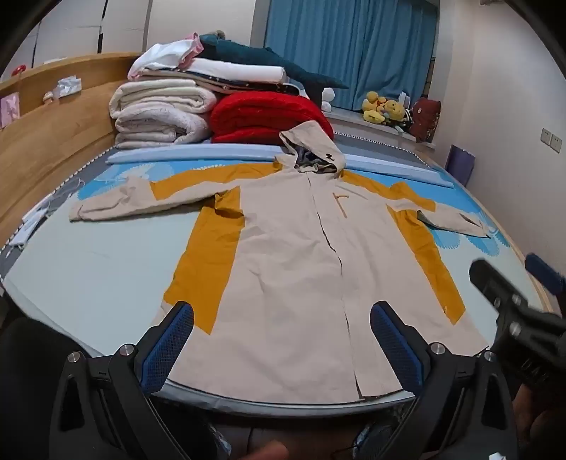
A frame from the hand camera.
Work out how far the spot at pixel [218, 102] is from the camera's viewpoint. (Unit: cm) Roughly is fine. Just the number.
86

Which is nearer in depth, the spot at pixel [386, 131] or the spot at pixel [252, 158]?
spot at pixel [252, 158]

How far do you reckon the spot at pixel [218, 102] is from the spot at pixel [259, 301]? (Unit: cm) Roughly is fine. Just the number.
95

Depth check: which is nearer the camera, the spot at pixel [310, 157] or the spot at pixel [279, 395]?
spot at pixel [279, 395]

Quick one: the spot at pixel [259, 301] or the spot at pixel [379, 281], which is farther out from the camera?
spot at pixel [379, 281]

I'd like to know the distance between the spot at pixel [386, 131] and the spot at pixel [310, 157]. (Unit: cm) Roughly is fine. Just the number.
94

